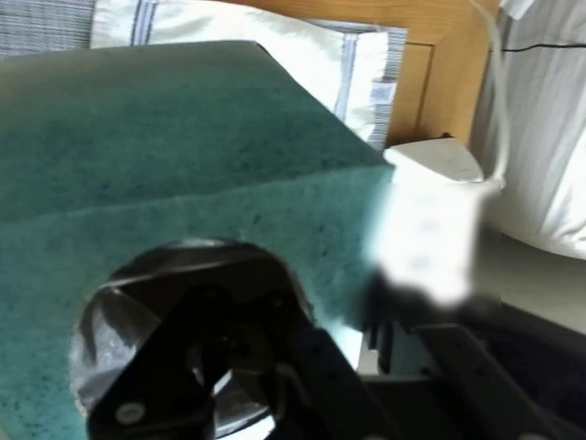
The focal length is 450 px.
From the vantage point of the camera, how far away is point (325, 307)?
13.0 cm

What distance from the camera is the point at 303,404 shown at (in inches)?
3.47

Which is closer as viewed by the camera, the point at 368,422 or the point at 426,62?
the point at 368,422

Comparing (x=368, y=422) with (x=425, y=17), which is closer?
(x=368, y=422)

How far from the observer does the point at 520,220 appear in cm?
87.8

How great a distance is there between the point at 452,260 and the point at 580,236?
1.273ft

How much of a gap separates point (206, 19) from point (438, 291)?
1.361 ft

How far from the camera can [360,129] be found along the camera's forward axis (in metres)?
0.55

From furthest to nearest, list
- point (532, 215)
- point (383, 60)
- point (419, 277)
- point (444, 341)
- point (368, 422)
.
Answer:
point (532, 215)
point (419, 277)
point (383, 60)
point (444, 341)
point (368, 422)

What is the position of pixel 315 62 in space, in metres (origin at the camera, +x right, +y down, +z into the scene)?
(0.024, -0.172, 0.494)

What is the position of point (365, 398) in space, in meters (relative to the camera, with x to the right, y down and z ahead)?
(0.013, 0.032, 0.080)

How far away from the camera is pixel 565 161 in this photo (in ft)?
2.57

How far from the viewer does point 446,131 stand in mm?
600

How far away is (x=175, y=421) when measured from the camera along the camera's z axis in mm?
84

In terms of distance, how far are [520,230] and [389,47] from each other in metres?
0.53

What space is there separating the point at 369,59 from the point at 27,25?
35.1cm

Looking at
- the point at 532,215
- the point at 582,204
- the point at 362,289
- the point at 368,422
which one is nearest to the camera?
the point at 368,422

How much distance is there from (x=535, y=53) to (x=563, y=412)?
2.757ft

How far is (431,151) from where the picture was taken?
528 millimetres

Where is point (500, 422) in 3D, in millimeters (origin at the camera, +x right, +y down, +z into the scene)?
(34, 33, 75)

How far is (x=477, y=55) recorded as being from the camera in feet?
1.89

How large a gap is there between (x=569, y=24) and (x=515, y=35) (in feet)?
0.31
